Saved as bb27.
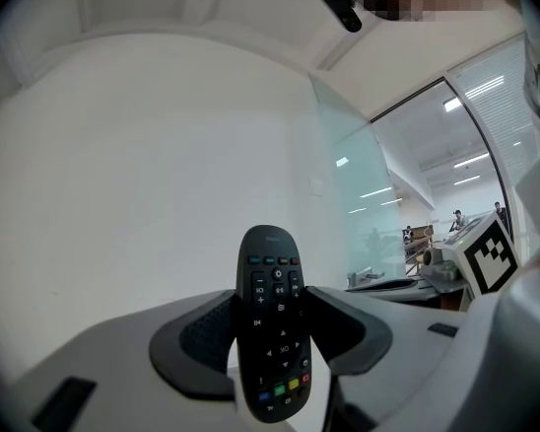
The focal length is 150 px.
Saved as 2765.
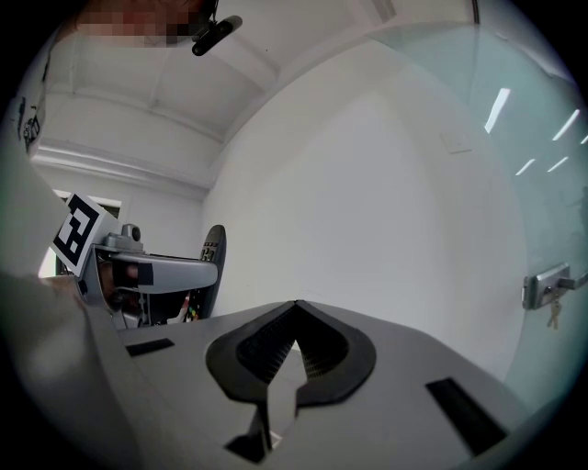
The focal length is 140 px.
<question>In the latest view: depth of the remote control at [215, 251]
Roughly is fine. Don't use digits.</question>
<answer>Fifteen centimetres</answer>
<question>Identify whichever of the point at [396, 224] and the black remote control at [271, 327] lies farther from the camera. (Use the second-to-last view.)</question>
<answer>The point at [396, 224]</answer>
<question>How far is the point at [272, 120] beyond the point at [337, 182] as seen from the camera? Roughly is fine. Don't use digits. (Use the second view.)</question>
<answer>Thirty-four centimetres</answer>
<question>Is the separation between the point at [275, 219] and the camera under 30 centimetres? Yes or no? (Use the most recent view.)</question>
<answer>No</answer>
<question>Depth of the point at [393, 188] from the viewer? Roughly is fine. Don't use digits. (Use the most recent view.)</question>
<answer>Thirty-six centimetres</answer>
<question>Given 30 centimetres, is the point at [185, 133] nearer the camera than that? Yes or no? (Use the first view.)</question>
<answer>No</answer>
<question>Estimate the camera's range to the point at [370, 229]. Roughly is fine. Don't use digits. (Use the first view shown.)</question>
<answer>Seventy-two centimetres</answer>
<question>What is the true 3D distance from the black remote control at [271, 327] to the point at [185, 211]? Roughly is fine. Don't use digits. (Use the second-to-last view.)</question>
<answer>Forty-three centimetres</answer>
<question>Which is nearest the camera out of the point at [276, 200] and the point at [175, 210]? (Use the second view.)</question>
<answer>The point at [276, 200]</answer>
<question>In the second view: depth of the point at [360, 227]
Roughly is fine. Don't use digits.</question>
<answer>Forty-two centimetres</answer>
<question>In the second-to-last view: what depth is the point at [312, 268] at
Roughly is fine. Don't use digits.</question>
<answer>Sixty centimetres</answer>
